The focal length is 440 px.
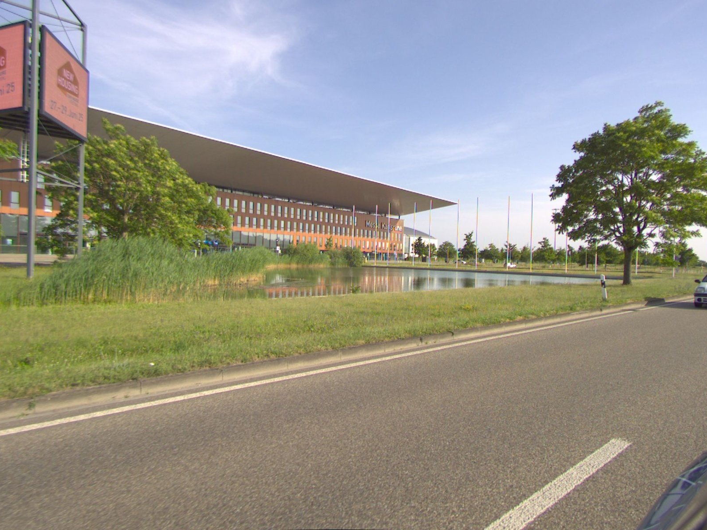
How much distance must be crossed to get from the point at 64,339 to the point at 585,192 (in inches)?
1363

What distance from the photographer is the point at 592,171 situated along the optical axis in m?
35.8

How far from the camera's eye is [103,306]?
13124 mm

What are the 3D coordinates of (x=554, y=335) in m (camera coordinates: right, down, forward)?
(4.21, 1.41, 9.39)

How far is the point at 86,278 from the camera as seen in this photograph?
45.1 ft

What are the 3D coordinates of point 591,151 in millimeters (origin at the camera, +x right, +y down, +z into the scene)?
(18509, -8548, 34886)

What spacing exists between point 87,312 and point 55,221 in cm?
2614

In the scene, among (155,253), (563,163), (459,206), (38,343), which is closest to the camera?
(38,343)

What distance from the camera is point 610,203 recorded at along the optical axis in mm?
30684

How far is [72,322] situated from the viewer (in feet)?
34.0

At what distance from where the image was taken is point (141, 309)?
13046 mm

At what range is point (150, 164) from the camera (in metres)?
32.5

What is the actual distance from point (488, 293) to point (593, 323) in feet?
36.8

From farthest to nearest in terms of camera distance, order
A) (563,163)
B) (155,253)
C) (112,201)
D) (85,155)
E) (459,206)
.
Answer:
1. (459,206)
2. (563,163)
3. (112,201)
4. (85,155)
5. (155,253)

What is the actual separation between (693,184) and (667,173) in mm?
1903

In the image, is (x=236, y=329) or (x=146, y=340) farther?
(x=236, y=329)

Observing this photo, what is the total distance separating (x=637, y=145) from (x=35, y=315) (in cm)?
3414

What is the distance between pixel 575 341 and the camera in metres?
8.55

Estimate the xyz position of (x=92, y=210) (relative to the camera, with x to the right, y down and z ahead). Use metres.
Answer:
(-19.69, -3.92, 32.36)

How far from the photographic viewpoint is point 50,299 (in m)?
13.2

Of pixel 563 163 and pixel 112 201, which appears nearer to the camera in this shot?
pixel 112 201

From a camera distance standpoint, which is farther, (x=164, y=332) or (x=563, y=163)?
(x=563, y=163)

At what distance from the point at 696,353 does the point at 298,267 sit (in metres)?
69.8
